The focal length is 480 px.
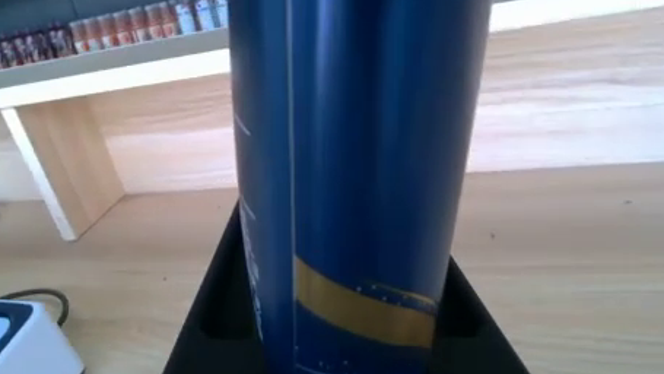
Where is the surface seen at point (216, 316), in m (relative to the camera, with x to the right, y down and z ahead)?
(-0.020, 0.023, 0.083)

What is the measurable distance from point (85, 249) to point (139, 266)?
0.305 ft

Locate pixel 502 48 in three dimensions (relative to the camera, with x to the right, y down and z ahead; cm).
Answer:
(13.4, -10.9, 39.8)

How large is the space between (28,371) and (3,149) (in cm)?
41.1

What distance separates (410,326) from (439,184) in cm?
2.1

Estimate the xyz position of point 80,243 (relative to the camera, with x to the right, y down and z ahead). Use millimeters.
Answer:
(-276, 62, 503)

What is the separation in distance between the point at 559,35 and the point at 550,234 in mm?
151

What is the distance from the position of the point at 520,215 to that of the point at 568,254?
0.056 m

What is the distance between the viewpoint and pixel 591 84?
0.400m

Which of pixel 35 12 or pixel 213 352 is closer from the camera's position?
pixel 213 352

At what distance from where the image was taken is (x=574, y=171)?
43.9 centimetres

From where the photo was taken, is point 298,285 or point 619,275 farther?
point 619,275

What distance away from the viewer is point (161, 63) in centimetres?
39.2

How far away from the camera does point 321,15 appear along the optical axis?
0.158 ft

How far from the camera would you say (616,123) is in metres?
0.414

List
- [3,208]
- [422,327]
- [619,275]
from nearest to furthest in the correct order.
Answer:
[422,327] → [619,275] → [3,208]

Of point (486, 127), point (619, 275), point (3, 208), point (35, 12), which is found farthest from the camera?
point (35, 12)

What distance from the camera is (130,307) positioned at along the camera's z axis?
390mm

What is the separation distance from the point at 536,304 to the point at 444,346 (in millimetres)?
273

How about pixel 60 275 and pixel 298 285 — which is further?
pixel 60 275

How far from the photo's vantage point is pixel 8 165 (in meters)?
0.594

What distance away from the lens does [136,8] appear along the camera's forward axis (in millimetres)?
2170

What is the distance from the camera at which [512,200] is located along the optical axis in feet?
1.387
